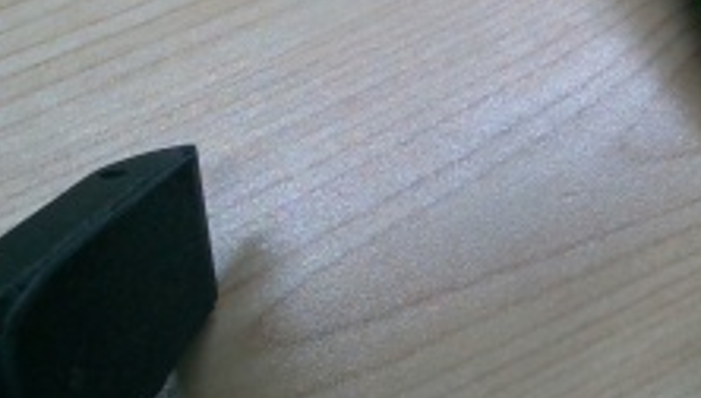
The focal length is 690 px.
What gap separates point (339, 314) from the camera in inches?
3.87

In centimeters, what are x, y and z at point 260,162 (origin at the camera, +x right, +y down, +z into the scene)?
(-1.3, -0.6, 10.9)

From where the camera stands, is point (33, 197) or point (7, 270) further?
point (33, 197)

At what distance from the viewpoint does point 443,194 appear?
0.102 m

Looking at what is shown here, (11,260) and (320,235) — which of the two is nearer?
(11,260)

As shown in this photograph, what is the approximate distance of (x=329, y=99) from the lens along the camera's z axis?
111mm

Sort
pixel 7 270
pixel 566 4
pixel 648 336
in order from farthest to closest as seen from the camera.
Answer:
pixel 566 4 → pixel 648 336 → pixel 7 270

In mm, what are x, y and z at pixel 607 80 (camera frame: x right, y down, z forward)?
(41, -19, 104)

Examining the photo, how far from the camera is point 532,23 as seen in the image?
0.110 m

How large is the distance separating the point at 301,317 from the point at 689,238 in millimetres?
56

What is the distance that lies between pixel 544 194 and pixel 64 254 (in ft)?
0.206

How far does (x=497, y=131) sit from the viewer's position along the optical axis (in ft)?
0.342

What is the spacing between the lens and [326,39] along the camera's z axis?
0.379 feet

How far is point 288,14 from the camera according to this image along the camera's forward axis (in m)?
0.119

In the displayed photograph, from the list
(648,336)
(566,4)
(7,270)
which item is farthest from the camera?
(566,4)

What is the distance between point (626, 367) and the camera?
0.089m

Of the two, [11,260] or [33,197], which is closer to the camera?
[11,260]

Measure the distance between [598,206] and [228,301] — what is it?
0.054 m

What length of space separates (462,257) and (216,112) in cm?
4.6

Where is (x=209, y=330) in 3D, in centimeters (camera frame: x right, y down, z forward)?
(-1.8, 1.8, 10.0)

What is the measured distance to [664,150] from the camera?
9.9 cm

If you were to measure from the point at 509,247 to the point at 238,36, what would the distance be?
58 mm

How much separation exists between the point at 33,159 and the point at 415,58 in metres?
0.061
